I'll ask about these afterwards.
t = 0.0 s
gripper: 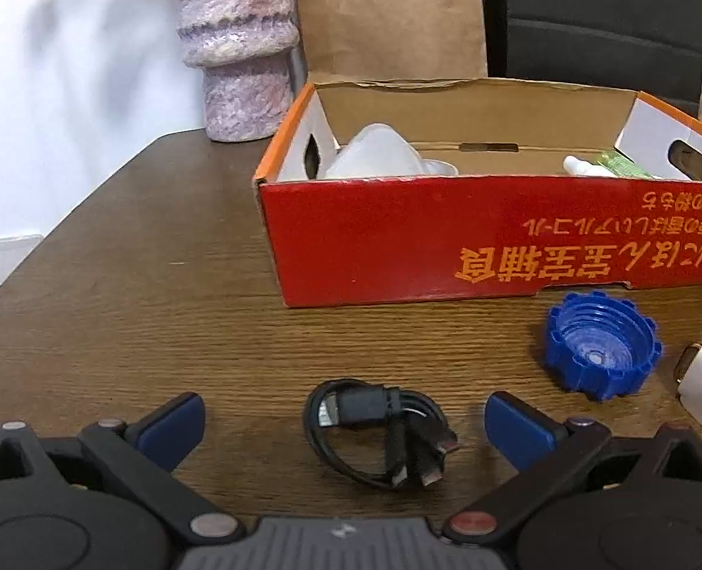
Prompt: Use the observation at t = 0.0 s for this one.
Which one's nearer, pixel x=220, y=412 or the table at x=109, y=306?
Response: pixel x=220, y=412

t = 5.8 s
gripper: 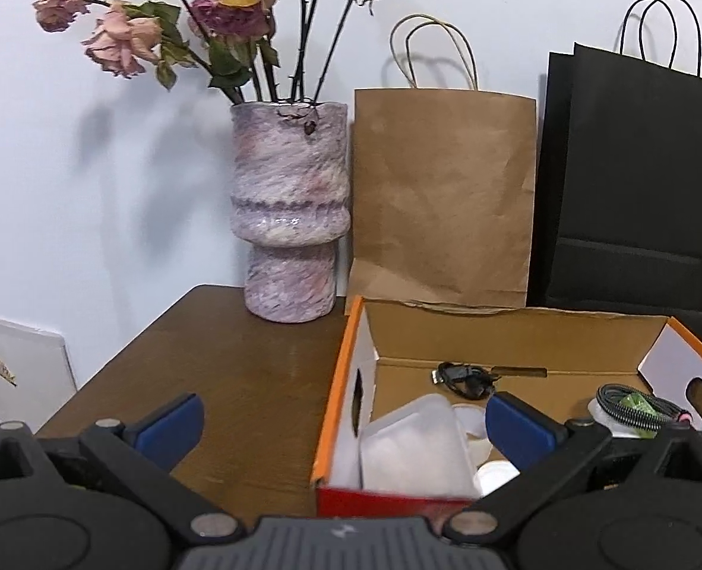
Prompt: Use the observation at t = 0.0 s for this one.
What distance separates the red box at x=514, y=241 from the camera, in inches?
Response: about 7.8 in

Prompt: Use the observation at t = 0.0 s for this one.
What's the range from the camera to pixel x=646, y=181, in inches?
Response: about 6.8 in

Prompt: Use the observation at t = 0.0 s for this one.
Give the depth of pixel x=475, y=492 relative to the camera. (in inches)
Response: about 5.5 in

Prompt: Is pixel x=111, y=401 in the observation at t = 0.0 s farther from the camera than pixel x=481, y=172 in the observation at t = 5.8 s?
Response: no

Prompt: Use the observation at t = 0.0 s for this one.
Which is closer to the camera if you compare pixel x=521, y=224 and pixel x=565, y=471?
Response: pixel x=565, y=471

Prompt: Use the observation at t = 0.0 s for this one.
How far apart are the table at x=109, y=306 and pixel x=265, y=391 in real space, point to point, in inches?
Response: about 5.2 in

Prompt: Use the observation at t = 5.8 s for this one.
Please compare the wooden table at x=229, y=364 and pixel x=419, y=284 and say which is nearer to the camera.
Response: the wooden table at x=229, y=364

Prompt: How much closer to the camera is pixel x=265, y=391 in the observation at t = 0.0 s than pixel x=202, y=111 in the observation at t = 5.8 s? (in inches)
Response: 14.0 in

